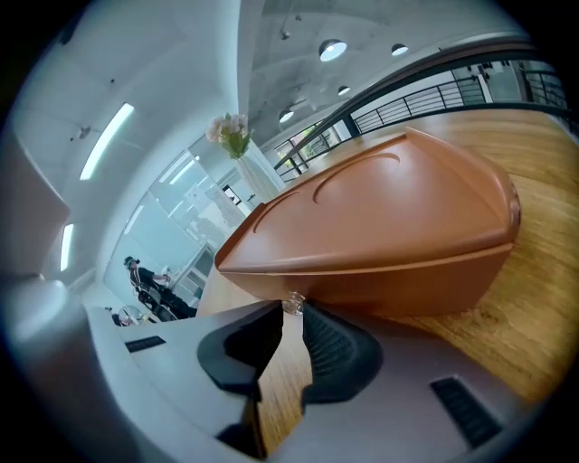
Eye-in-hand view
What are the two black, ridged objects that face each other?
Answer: They are the fingers of the gripper.
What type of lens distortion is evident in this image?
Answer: Fisheye distortion
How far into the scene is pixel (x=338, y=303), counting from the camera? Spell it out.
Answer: nine centimetres
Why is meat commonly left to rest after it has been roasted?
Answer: Resting allows the juices to redistribute, so that the meat stays moist when it is carved.
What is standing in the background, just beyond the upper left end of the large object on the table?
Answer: A vase of flowers
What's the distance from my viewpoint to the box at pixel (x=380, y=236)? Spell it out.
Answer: five centimetres
